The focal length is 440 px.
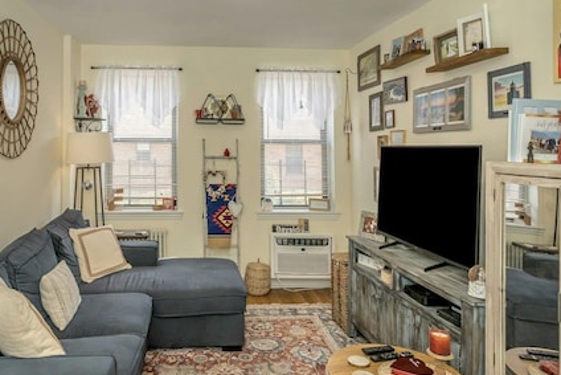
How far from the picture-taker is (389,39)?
12.8 feet

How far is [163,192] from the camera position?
15.3 ft

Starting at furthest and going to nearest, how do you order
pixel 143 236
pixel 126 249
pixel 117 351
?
1. pixel 143 236
2. pixel 126 249
3. pixel 117 351

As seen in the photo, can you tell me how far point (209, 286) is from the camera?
318cm

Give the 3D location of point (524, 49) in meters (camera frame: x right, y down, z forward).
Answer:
(1.29, -0.73, 2.40)

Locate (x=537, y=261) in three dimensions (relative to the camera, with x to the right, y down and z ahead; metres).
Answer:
(0.97, 0.28, 1.77)

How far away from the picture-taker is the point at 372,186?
170 inches

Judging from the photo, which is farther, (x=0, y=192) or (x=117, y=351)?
(x=0, y=192)

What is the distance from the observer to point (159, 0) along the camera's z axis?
3.06m

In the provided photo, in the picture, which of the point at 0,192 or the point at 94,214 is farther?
the point at 94,214

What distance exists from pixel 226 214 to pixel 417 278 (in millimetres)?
2437

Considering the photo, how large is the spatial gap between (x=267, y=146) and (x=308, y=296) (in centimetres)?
162

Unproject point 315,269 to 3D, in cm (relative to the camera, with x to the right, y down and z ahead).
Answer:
(36, 86, 476)

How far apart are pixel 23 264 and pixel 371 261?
91.2 inches

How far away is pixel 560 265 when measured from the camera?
164 cm

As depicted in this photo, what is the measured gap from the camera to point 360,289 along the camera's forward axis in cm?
340

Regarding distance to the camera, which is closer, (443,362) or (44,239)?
(443,362)

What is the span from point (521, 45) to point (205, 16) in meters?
2.24

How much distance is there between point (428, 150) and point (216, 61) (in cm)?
257

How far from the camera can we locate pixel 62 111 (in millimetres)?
4043

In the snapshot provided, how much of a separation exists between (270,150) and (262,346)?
7.17 ft

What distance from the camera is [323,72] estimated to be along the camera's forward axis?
4.78 meters

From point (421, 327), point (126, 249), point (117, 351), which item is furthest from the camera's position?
point (126, 249)
